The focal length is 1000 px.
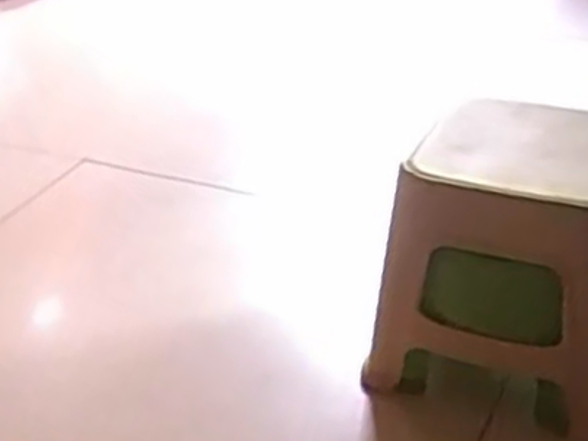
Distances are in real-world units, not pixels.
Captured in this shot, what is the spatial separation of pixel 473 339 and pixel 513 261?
11.2 cm

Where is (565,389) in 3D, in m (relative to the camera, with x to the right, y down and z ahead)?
(0.274, 0.172, 1.029)

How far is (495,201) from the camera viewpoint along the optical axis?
1.02 metres

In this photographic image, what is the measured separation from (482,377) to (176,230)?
2.536ft

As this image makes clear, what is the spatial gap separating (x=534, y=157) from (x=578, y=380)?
9.21 inches

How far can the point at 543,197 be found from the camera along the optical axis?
3.228ft

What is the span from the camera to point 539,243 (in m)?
0.99

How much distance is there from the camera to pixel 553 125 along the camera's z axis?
44.27 inches

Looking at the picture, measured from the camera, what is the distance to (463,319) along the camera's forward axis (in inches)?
42.39

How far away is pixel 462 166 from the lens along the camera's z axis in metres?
1.07

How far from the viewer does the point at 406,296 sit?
3.648 ft

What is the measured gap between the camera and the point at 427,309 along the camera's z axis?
110.1 cm

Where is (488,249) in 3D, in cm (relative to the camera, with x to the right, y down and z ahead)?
(19.6, 3.0, 103.0)

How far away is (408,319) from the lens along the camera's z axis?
112.0 centimetres

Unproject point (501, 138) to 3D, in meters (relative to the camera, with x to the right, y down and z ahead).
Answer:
(0.230, -0.090, 1.139)
